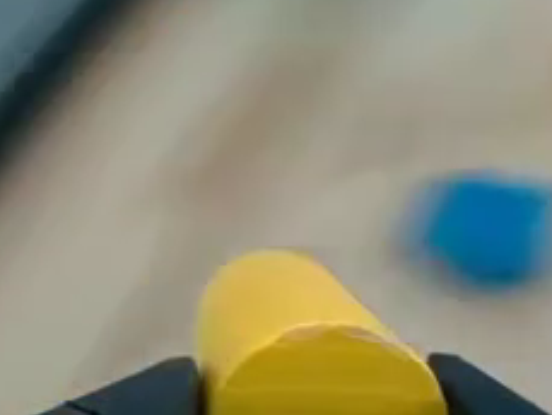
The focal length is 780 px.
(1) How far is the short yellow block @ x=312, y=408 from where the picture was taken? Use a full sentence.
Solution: The distance between the lens and the short yellow block @ x=312, y=408 is 8.7 centimetres.
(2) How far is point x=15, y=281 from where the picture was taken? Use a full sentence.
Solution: The distance between the lens and point x=15, y=281 is 29.9 centimetres.
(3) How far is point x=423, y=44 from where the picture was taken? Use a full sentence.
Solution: The distance between the lens and point x=423, y=44 is 32.9 centimetres.
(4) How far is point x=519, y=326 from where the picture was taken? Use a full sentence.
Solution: The distance between the lens and point x=519, y=326 is 25.0 centimetres.
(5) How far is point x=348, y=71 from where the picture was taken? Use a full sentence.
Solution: The distance between the lens and point x=348, y=71 is 32.8 centimetres.
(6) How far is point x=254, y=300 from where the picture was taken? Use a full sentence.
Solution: The distance between the lens and point x=254, y=300 is 11.2 centimetres.
